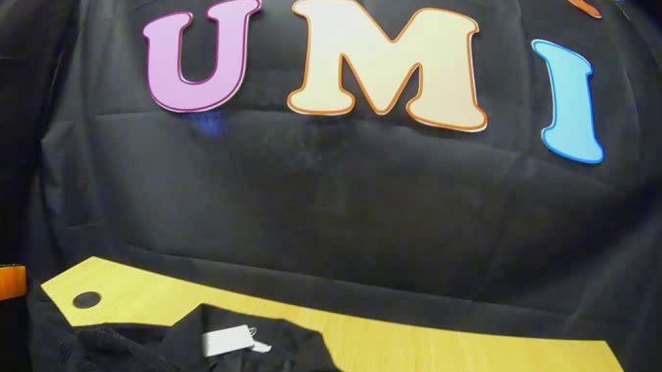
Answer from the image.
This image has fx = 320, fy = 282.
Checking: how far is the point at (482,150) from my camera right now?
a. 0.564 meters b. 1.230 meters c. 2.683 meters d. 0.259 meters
a. 0.564 meters
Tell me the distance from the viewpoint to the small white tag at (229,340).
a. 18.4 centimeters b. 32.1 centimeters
b. 32.1 centimeters
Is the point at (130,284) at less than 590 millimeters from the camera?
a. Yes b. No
a. Yes
